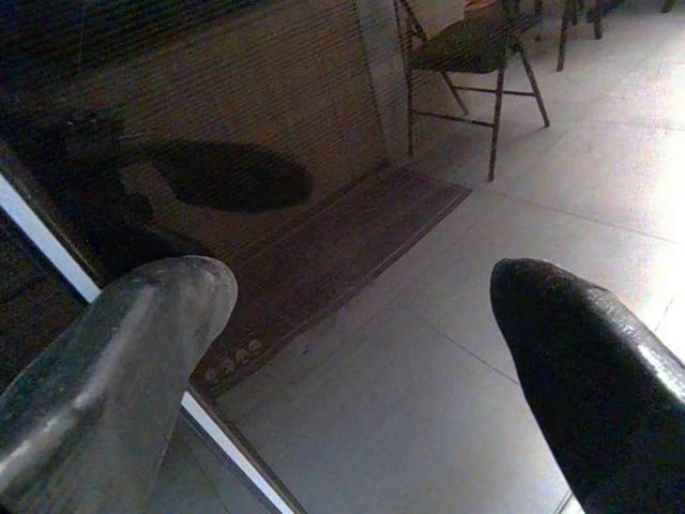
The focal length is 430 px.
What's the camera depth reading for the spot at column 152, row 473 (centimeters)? 7.0 cm
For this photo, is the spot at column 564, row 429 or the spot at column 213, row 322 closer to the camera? the spot at column 564, row 429
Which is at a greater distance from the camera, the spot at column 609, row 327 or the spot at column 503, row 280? the spot at column 503, row 280
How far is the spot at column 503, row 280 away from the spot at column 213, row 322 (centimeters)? 6.4 cm
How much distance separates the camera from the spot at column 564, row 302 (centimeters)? 7.6 cm
